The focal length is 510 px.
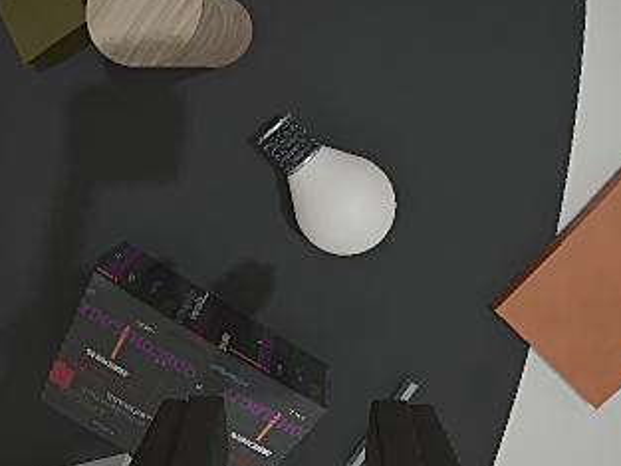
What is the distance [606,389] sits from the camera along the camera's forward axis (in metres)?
0.22

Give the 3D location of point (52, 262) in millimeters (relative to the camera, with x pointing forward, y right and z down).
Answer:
(219, -120, 11)

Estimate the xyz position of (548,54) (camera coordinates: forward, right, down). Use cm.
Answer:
(18.6, 9.5, -7.5)

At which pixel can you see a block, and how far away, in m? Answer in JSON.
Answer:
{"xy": [50, 8], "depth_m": 0.156}

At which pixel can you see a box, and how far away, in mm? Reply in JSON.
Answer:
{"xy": [179, 353], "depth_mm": 191}

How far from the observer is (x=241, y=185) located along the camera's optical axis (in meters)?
0.21

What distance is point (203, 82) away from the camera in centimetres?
19.4

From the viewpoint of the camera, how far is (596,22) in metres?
0.18

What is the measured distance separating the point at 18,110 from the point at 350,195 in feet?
0.49

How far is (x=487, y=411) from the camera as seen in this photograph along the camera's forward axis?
238 millimetres

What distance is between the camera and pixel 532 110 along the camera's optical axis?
0.633ft

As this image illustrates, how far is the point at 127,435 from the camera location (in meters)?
0.20

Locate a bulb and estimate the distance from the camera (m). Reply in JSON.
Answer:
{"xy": [332, 191], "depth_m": 0.172}

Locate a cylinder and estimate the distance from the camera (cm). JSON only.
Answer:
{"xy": [165, 14], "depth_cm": 10.9}

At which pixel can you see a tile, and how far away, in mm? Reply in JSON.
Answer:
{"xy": [608, 288], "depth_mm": 207}

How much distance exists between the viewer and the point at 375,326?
22.5 centimetres
